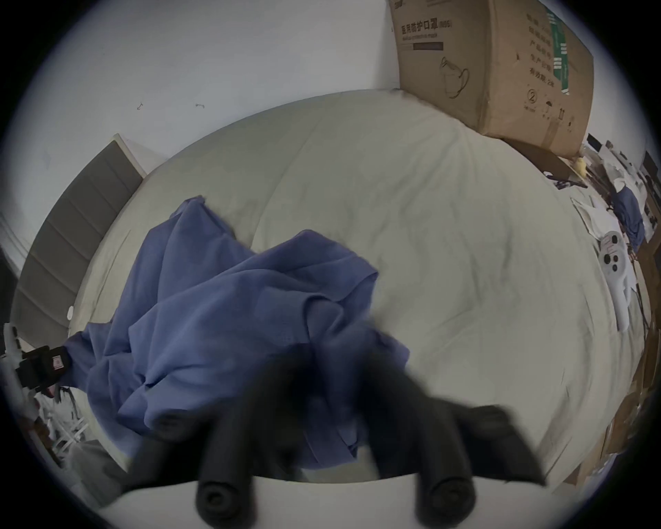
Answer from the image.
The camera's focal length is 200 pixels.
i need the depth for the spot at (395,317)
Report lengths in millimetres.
135 millimetres.
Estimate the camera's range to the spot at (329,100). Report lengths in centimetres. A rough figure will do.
55 centimetres.
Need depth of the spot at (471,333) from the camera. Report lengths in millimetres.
116 millimetres.
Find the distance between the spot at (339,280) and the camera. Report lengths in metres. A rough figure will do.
0.16 metres.
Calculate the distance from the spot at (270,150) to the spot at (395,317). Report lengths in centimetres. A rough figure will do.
37 centimetres.
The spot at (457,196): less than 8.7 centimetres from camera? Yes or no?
No.
